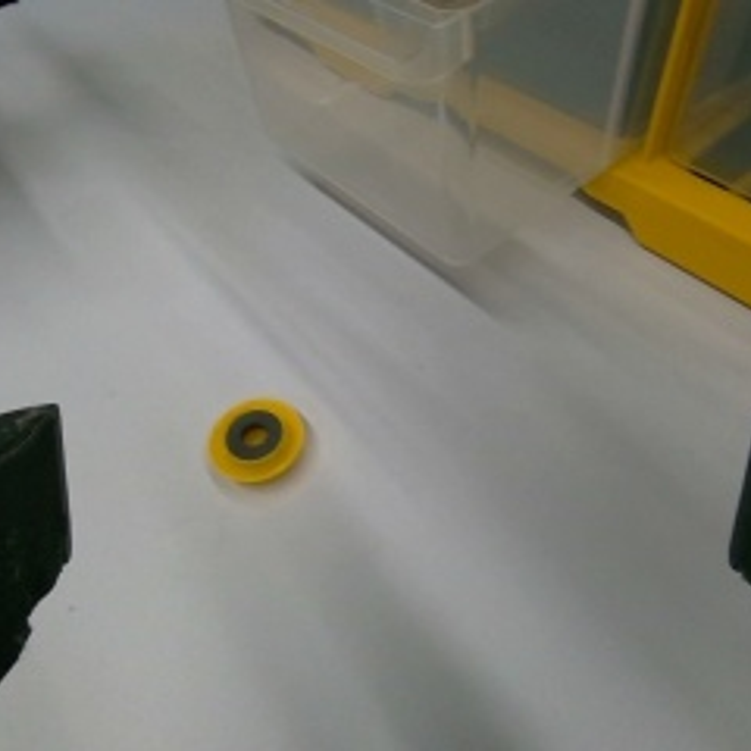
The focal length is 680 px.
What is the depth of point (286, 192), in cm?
28.6
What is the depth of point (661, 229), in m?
0.23
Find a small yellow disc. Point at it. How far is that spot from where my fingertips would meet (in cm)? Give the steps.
Where the fingertips would meet: at (384, 414), depth ~ 11.2 cm
Small yellow disc: at (255, 445), depth ~ 20.8 cm
Forward = object depth - fingertip depth = 20.8 - 11.2 = 9.6 cm
Right of the fingertips ~ -3.2 cm
Down from the fingertips ~ 1.5 cm
Total distance = sqrt(forward**2 + right**2 + down**2) = sqrt(9.6**2 + (-3.2)**2 + 1.5**2) = 10.2 cm
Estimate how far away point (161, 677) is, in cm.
17.3
